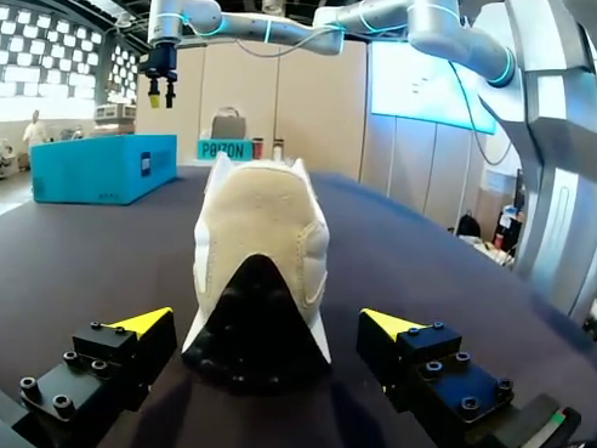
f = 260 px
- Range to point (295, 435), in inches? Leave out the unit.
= 3.9
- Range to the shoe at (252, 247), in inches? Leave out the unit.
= 4.2
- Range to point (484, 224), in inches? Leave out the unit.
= 92.4
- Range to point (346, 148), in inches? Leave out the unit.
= 87.2
